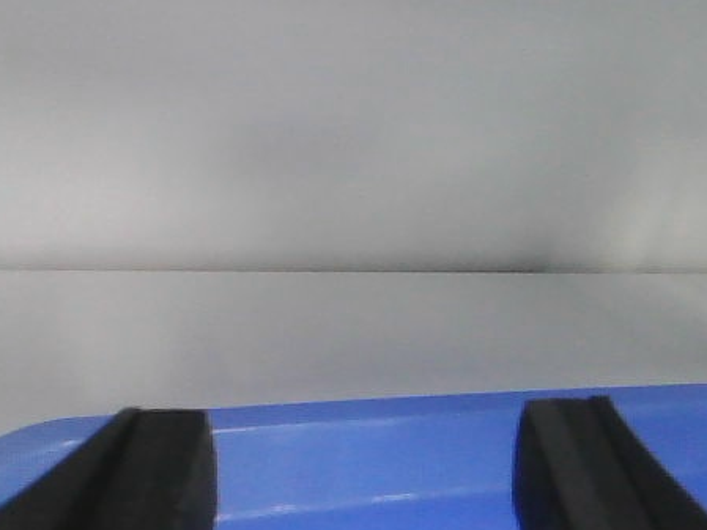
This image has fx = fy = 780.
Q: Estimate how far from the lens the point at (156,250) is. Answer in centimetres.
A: 43.9 centimetres.
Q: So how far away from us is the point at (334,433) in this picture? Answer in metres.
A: Maybe 0.275 metres.
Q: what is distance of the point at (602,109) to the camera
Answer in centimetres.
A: It's roughly 48.3 centimetres from the lens.
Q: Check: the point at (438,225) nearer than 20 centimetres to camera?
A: No.
